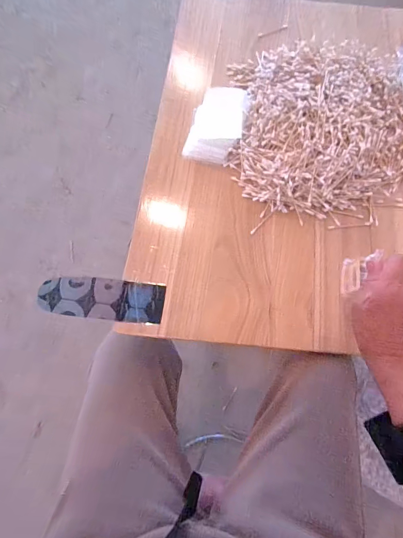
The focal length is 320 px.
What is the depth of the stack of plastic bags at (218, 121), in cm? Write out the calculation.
Opposite edges: (230, 87), (206, 163)
True size ~ 14.0 cm
Size in the image = sqrt((230 - 206)**2 + (163 - 87)**2) = 80 px
Depth = focal length * true size / size in the image = 320 * 14.0 / 80 = 56.0 cm
